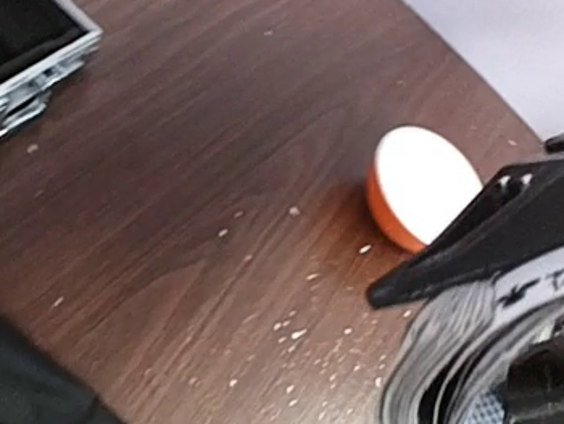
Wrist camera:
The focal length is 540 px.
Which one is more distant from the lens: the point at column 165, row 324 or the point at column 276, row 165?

the point at column 276, row 165

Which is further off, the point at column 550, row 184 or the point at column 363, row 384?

the point at column 363, row 384

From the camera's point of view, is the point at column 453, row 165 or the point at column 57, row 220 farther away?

the point at column 453, row 165

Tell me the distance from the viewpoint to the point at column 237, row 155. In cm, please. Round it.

approx. 43 centimetres

